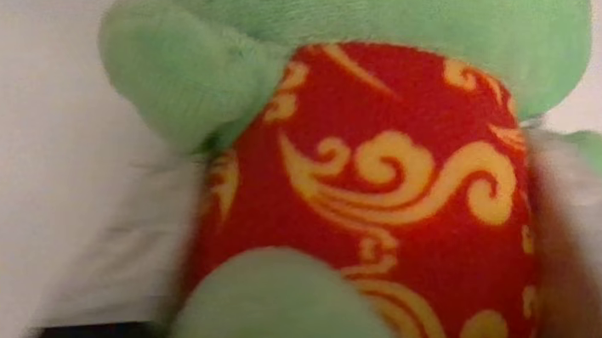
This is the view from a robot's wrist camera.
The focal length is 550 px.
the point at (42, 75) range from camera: 16.0 centimetres.
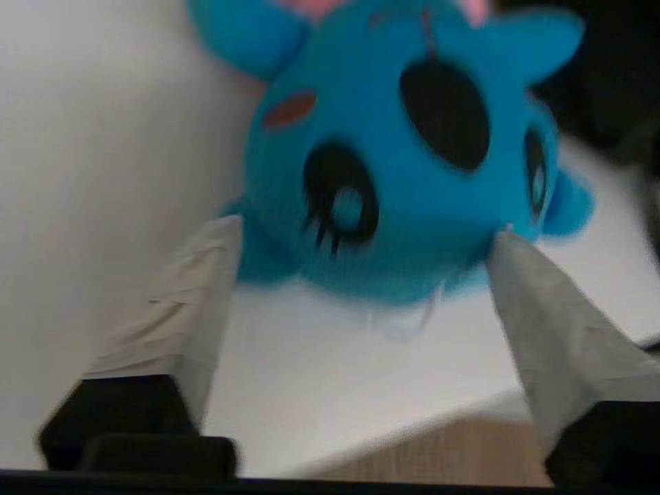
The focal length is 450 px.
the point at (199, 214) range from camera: 17.0 centimetres.
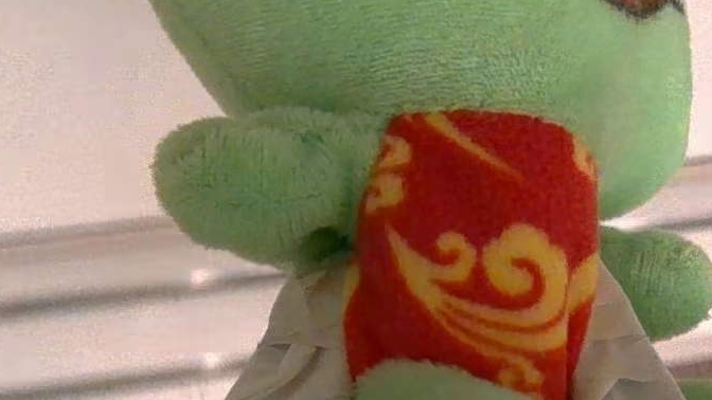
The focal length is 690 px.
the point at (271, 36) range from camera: 9.5 centimetres.
